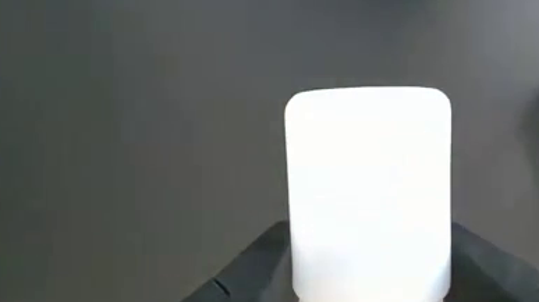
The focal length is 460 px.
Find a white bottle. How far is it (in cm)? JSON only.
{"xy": [368, 134], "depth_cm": 8.1}
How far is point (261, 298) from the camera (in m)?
0.070
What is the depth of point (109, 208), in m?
0.364
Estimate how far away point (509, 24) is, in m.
0.423
